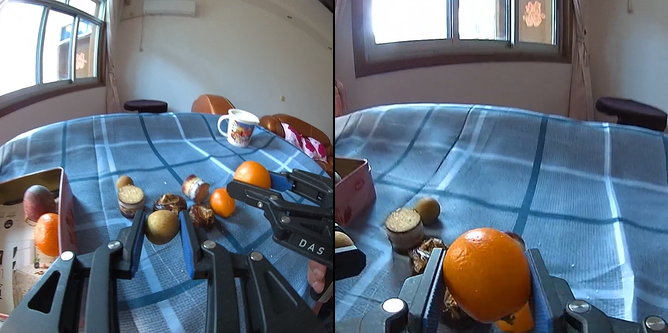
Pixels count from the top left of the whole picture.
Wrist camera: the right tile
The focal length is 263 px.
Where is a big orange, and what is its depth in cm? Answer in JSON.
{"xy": [487, 274], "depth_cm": 9.2}
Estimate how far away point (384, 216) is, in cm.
27.7
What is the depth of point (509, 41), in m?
1.684
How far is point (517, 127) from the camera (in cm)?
41.0
